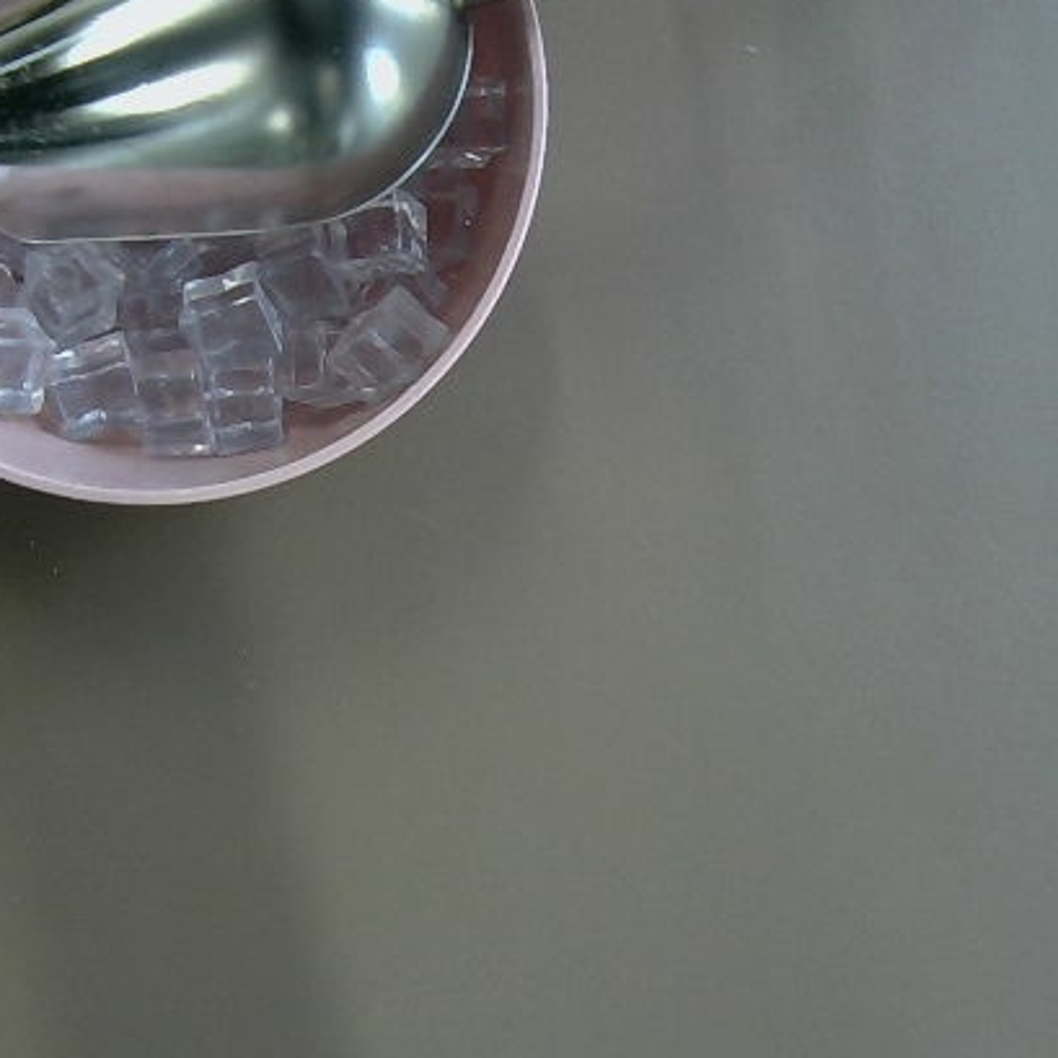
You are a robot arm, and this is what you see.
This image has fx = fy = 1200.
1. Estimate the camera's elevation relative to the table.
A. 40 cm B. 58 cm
A. 40 cm
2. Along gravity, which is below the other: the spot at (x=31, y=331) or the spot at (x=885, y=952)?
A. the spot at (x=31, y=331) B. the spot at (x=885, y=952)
B. the spot at (x=885, y=952)
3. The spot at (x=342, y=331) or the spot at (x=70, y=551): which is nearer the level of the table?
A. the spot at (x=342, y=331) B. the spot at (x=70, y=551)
B. the spot at (x=70, y=551)
